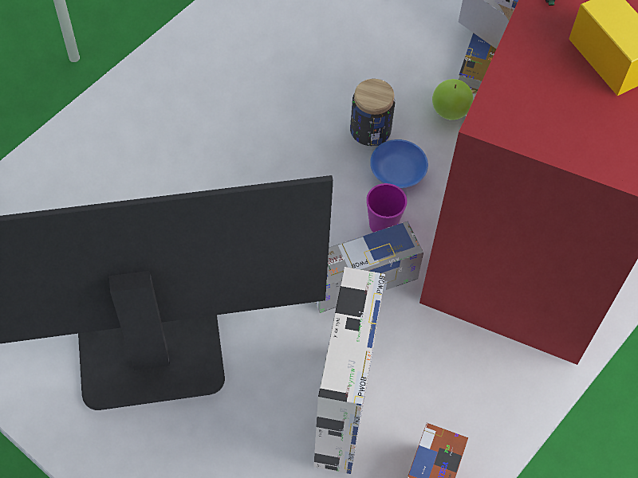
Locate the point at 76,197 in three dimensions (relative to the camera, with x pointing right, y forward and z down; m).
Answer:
(-0.411, 1.908, -0.071)

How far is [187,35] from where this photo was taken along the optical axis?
208.5 centimetres

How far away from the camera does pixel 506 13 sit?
1957 mm

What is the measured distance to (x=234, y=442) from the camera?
1.701m

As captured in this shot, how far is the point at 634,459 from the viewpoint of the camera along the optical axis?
2470 millimetres

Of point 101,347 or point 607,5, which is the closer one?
point 607,5

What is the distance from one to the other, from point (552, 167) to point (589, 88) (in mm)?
135

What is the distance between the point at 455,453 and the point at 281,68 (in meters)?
0.812

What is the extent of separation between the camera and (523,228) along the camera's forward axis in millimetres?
1521

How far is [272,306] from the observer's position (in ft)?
5.531

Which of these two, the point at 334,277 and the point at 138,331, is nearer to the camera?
the point at 138,331

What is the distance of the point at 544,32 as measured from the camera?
1486mm

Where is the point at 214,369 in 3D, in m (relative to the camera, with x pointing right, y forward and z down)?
(-0.163, 1.748, 0.203)

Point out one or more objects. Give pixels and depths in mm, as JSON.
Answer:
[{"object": "bowl", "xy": [399, 163], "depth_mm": 1952}, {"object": "cup", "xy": [385, 205], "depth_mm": 1886}]

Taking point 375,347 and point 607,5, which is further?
point 375,347

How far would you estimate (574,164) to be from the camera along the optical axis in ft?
4.537

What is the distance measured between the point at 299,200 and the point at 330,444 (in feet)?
1.230

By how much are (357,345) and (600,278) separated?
1.162 feet
